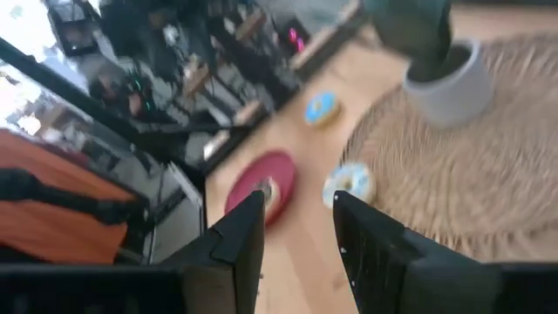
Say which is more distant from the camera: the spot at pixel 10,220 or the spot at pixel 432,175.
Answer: The spot at pixel 10,220.
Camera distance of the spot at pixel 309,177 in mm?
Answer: 543 millimetres.
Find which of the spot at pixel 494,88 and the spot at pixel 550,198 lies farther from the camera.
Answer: The spot at pixel 494,88.
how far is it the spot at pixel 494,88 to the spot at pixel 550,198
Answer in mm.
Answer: 176 millimetres.
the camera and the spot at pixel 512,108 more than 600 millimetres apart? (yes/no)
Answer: No.
